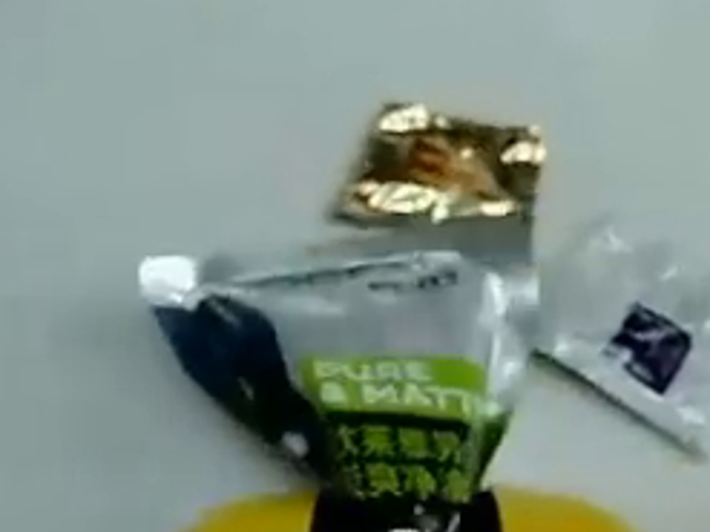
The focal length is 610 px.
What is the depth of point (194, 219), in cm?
19.4
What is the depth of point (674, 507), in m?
0.13
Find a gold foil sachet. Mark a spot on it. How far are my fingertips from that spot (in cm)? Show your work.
Where the fingertips would meet: at (369, 469), depth: about 12.4 cm
Gold foil sachet: at (432, 165), depth: about 21.1 cm
Forward = object depth - fingertip depth = 21.1 - 12.4 = 8.7 cm
Right of the fingertips: about 2.0 cm
Down from the fingertips: about -7.4 cm
Distance = sqrt(forward^2 + right^2 + down^2) = sqrt(8.7^2 + 2.0^2 + (-7.4)^2) = 11.6 cm
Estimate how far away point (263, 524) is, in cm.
9.3
